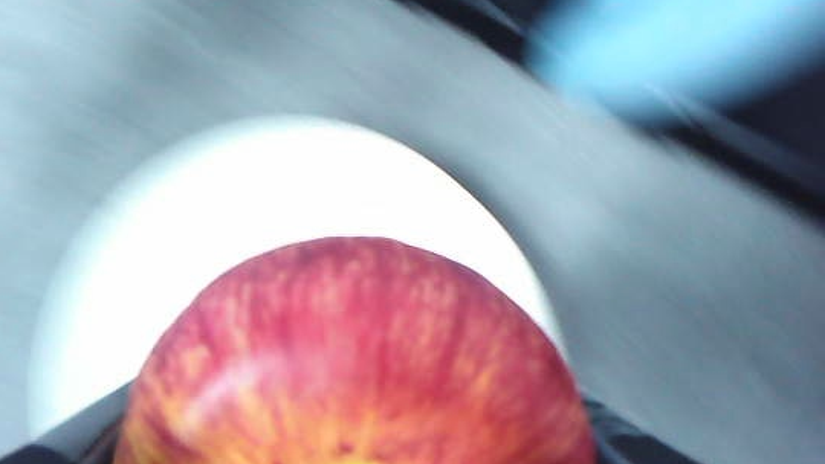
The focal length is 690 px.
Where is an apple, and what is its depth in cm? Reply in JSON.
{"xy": [344, 373], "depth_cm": 7.9}
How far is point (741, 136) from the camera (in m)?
0.251
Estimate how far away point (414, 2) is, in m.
0.314
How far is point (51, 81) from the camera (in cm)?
35.3
